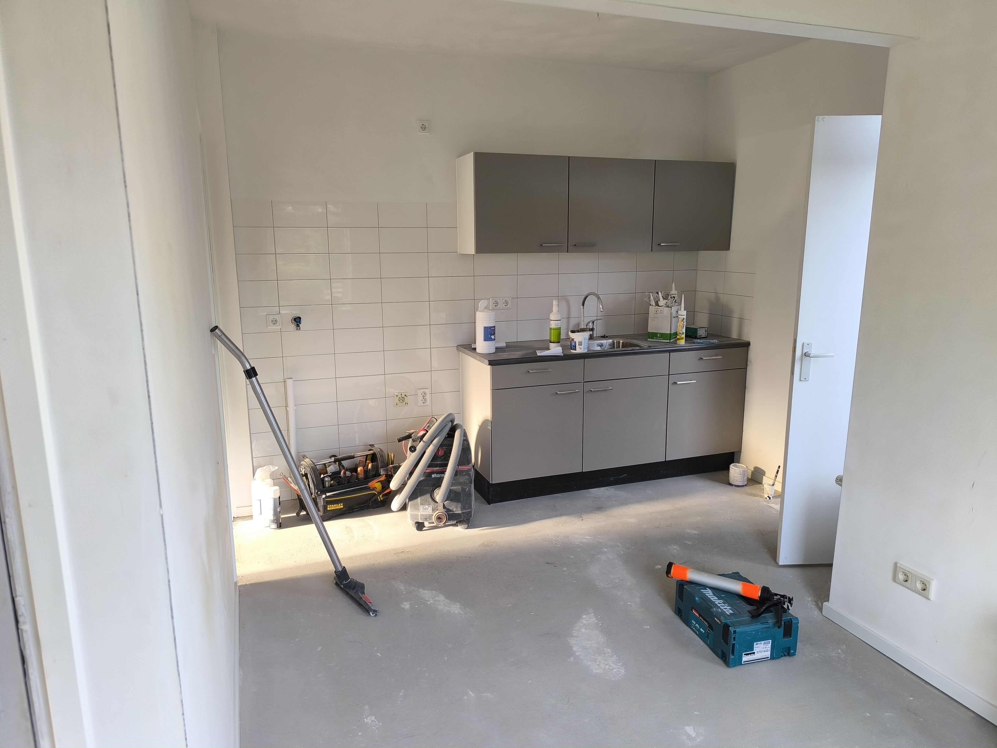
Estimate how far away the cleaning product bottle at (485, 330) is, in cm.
401.9
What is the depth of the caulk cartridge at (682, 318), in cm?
428.6
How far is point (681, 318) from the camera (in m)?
4.26
